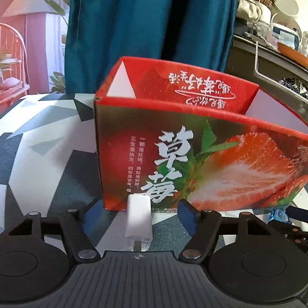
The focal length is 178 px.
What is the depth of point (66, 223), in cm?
8.2
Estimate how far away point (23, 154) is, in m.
0.246
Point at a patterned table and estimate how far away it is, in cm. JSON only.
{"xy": [0, 151], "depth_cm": 24.3}
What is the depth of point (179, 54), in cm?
40.1
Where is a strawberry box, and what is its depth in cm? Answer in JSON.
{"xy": [202, 147], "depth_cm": 13.5}
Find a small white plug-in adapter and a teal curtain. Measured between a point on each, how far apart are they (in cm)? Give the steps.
Small white plug-in adapter: pixel (138, 221), depth: about 14.5 cm
Teal curtain: pixel (149, 35), depth: about 34.9 cm
Difference in the image plane: about 35.1 cm
Depth difference = 34.9 - 14.5 = 20.4 cm
Total distance = sqrt(difference in the image plane^2 + depth difference^2) = sqrt(35.1^2 + 20.4^2) = 40.6 cm
